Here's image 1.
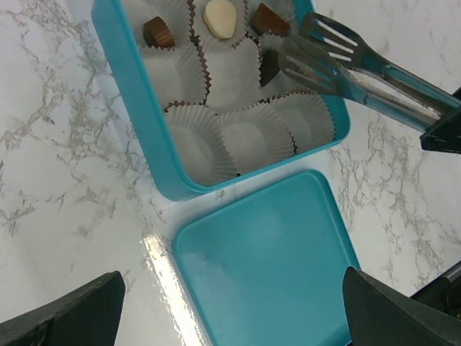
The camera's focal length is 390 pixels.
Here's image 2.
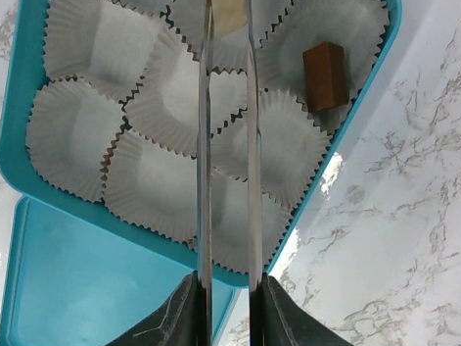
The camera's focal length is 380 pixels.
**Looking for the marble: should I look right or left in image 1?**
Left

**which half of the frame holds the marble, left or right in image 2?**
Right

